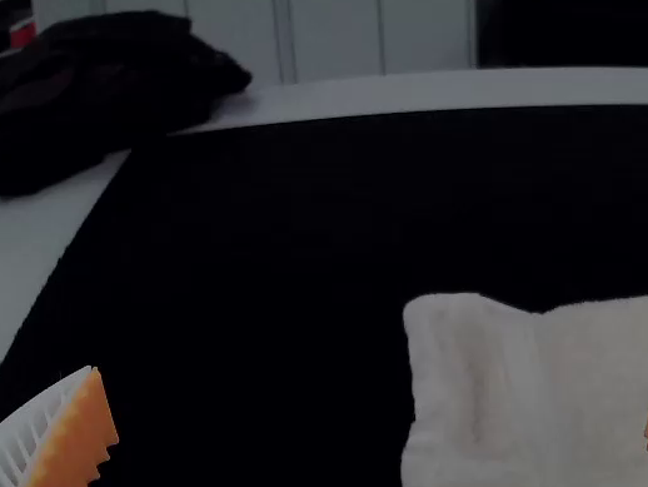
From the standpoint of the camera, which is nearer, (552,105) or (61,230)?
(61,230)

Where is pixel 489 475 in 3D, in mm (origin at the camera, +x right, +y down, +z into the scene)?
(72, 101, 282)

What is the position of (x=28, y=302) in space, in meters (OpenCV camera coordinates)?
(-0.209, 0.038, 0.436)

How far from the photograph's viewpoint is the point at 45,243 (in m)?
0.503

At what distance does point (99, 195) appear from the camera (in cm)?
56.6

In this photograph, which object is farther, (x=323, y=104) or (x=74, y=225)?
(x=323, y=104)

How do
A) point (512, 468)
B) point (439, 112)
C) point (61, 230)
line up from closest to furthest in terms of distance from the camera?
point (512, 468) → point (61, 230) → point (439, 112)

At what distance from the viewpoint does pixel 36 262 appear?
0.480 m

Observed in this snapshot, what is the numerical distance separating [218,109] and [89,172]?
0.180 meters

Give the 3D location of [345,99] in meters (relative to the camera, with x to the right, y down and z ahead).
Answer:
(0.022, -0.158, 0.744)

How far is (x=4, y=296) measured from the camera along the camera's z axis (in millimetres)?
445

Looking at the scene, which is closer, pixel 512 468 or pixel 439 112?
pixel 512 468

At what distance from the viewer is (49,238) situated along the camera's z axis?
1.672ft

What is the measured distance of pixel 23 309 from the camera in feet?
1.411

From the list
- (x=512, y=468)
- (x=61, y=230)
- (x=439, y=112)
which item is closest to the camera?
(x=512, y=468)

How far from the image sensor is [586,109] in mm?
726

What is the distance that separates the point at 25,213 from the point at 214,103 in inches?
10.69

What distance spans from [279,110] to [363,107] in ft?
0.292

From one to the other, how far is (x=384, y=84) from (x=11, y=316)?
515 mm

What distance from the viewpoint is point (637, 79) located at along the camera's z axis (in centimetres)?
84.4

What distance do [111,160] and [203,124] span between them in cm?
11.5

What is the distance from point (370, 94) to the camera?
753mm

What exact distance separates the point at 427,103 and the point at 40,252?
440mm
